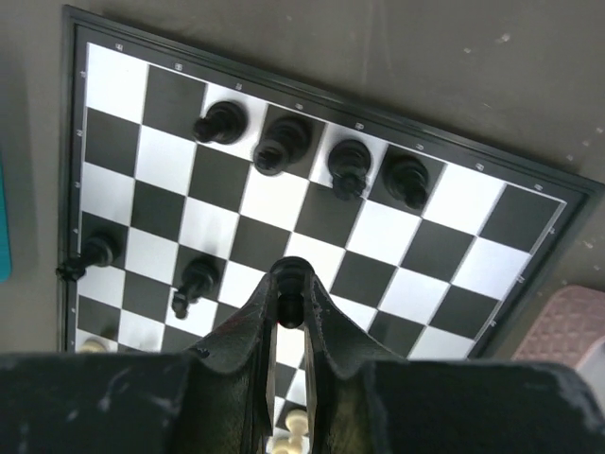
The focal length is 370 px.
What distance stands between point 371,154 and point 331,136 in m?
0.025

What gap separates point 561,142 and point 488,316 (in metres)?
0.116

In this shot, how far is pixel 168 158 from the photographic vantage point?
0.227m

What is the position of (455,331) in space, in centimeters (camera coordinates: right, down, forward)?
(10.4, 6.9, 25.1)

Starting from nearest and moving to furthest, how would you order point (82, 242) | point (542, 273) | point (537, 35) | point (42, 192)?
point (537, 35) → point (542, 273) → point (82, 242) → point (42, 192)

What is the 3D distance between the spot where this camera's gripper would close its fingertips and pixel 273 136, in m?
0.084

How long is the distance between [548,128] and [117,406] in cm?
25.2

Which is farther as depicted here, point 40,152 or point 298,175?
point 40,152

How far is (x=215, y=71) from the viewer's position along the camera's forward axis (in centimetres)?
20.4

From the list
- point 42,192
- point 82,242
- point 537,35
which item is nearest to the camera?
point 537,35

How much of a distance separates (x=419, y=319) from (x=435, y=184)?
0.094m

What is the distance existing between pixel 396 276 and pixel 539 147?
11.4 cm

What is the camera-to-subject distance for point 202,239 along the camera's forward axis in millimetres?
247

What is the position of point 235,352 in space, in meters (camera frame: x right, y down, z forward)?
(-0.013, 0.024, 0.074)

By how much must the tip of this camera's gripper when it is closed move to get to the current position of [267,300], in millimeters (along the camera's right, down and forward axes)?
(-7, 1, -39)

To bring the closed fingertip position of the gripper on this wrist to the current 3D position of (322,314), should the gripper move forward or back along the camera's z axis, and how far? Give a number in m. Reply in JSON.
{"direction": "back", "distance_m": 0.049}

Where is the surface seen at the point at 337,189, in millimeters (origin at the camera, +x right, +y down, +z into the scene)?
(16, -18, 168)

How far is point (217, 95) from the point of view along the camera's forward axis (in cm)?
20.9

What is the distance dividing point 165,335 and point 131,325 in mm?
28

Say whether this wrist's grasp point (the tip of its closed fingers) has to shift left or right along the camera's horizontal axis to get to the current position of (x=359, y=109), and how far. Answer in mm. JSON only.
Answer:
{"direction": "right", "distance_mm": 35}

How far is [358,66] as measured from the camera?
0.697 feet

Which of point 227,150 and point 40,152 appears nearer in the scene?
point 227,150

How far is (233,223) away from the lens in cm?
23.9

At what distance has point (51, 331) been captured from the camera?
330 mm

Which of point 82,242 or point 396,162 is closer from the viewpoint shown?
point 396,162

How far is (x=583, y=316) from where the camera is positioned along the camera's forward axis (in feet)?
0.736

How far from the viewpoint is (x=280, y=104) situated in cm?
20.6
